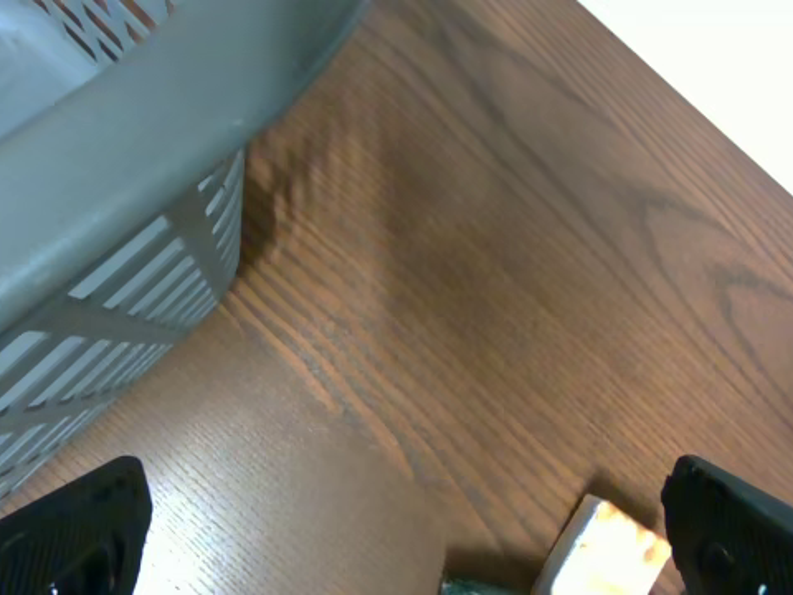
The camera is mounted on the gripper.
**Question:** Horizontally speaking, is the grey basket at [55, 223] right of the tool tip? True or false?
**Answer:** False

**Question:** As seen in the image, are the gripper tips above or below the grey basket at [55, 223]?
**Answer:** Below

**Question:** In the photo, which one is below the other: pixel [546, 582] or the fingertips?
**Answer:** Pixel [546, 582]

